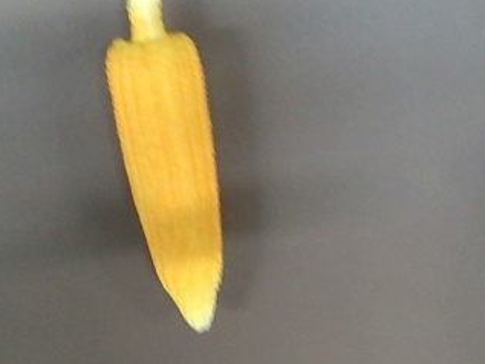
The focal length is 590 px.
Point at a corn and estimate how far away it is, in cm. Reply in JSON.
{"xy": [155, 75], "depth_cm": 31.5}
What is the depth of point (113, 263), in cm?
38.7
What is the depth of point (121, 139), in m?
0.336
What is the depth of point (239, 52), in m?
0.336
